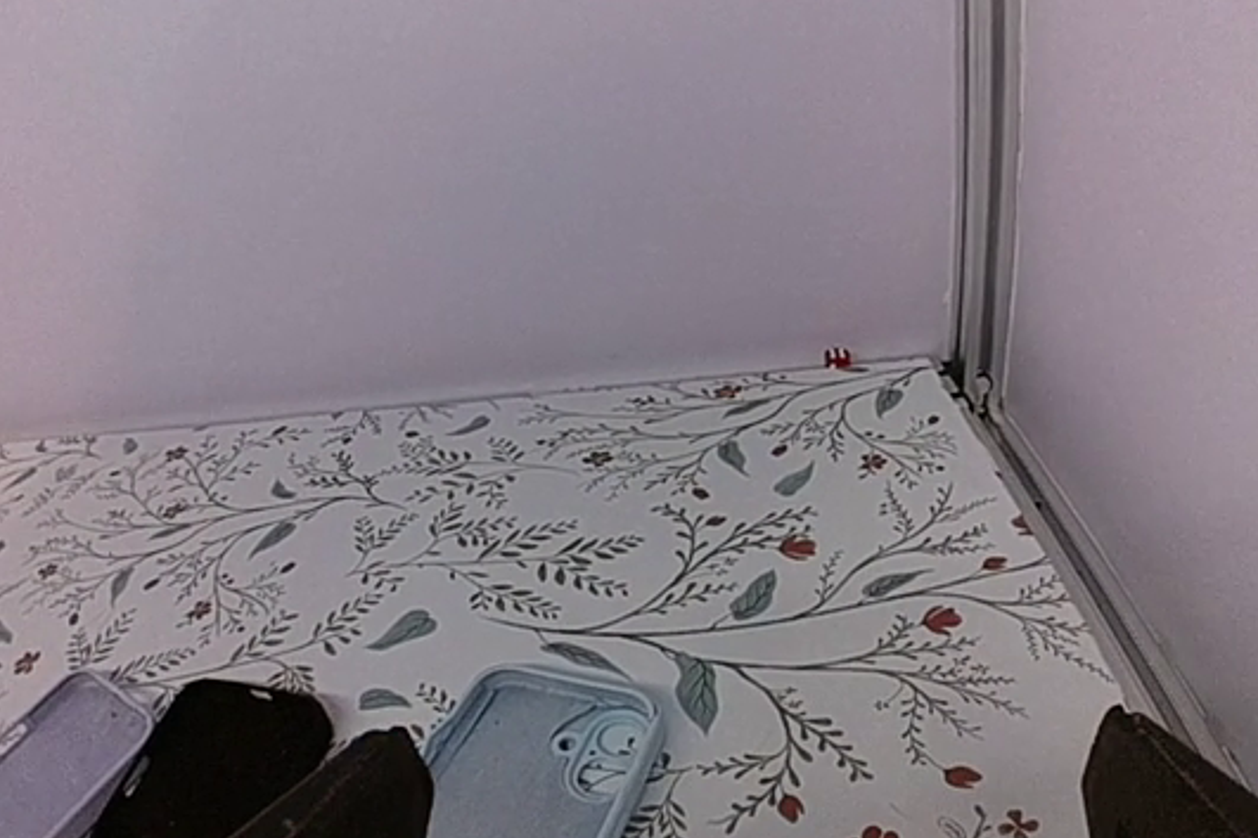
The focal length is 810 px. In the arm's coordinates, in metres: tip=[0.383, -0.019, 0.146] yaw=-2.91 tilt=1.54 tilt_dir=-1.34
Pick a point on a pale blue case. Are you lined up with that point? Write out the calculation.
Pale blue case: at (541, 761)
Where the gripper would land, going straight down: below the picture
Offset right in the picture: about -0.079 m
Offset up in the picture: about 0.101 m
Picture right, in the arm's axes = (cos(yaw), sin(yaw)) = (cos(-2.91), sin(-2.91)) = (-0.973, -0.230)
Picture up, in the arm's axes = (-sin(yaw), cos(yaw)) = (0.230, -0.973)
Move = offset right * picture right + offset up * picture up = -0.079 * (-0.973, -0.230) + 0.101 * (0.230, -0.973) = (0.100, -0.080) m
New position = tip + move = (0.383, -0.019) + (0.100, -0.080) = (0.483, -0.099) m
Length of the move = sqrt(0.100^2 + (-0.080)^2) = 0.128 m
Lined up (within 0.02 m)? 0.128 >= 0.02, so no
